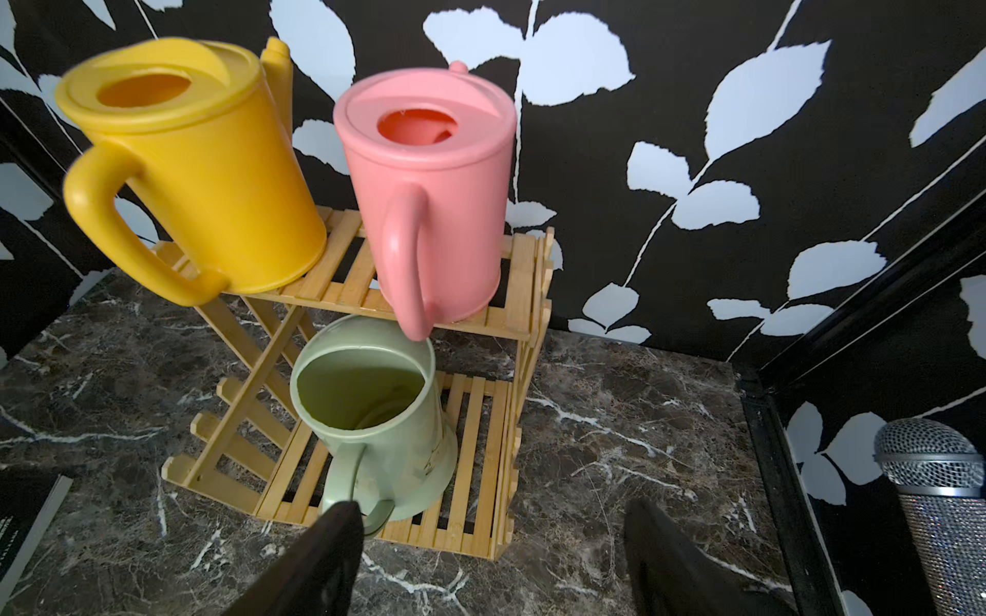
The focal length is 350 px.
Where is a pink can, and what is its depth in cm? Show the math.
Position in the image: (426, 124)
Opposite edges: (362, 217), (509, 176)
Apparent size = sqrt((509 - 362)**2 + (217 - 176)**2) = 153 px
Physical size ~ 8.4 cm
Depth = focal length * physical size / apparent size = 350 * 8.4 / 153 = 19.2 cm
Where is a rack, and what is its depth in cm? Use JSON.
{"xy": [262, 463], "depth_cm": 40.9}
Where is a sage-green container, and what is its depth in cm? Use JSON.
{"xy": [392, 467], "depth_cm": 30.4}
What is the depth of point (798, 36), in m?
0.29
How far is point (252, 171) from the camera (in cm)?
20.6
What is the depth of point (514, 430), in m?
0.33
